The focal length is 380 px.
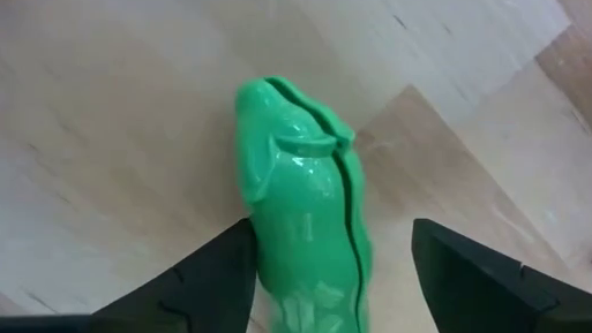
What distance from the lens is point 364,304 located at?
0.099 m

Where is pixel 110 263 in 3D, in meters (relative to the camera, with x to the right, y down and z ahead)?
(-0.058, 0.030, 0.119)

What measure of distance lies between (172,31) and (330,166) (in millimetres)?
55

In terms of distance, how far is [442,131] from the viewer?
113mm

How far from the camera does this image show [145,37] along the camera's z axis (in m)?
0.100

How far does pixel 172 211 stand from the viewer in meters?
0.115

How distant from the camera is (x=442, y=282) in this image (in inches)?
3.42

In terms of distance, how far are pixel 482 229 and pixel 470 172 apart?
0.022 meters

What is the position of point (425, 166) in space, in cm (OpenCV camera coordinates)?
(4.1, 0.0, 11.6)

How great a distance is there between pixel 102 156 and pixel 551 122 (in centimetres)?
13.6

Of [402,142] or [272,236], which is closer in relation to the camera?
[272,236]

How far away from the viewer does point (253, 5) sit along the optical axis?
99 millimetres

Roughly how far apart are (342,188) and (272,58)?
0.135ft

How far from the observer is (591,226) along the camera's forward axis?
0.127m

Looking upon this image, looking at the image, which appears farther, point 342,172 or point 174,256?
point 174,256

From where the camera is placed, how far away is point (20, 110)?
103 mm

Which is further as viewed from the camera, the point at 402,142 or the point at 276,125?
the point at 402,142

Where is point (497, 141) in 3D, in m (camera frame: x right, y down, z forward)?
(0.064, -0.008, 0.116)

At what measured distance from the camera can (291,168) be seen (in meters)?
0.087

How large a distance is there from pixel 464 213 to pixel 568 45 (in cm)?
5.9

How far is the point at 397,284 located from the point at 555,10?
9.7cm
